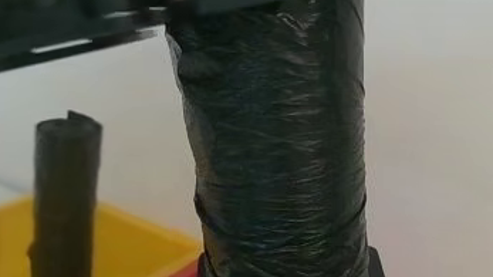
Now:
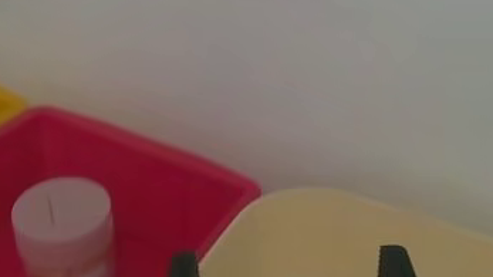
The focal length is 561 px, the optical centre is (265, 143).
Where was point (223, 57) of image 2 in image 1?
[374, 212]
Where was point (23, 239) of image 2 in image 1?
out of view
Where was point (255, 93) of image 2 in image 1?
[400, 244]
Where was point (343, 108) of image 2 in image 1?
[484, 261]
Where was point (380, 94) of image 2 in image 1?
out of view
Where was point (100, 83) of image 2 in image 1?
hidden
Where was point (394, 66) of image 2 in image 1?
out of view
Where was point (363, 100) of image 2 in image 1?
out of view
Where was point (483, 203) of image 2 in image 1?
out of view
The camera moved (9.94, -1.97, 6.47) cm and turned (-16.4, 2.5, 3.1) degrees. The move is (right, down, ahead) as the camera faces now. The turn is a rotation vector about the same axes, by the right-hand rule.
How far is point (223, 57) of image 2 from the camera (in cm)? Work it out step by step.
In image 1: (374, 212)
Lens distortion: small
Without the rotation = (374, 212) rotated by (16.4, -2.5, -3.1) degrees = (349, 45)
Parallax in x = 349 - 223 = 126 px
Pixels from centre = 349 - 265 = 84 px
Depth = (focal length · move right - pixels from centre · move ahead) / parallax = (561 · 9.94 - 84 · 6.47) / 126 = (5576.34 - 543.48) / 126 = 5032.86 / 126 = 39.9 cm
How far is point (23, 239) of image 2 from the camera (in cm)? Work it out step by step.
In image 1: out of view, so can't triangulate
Estimated depth ≈ 28.1 cm
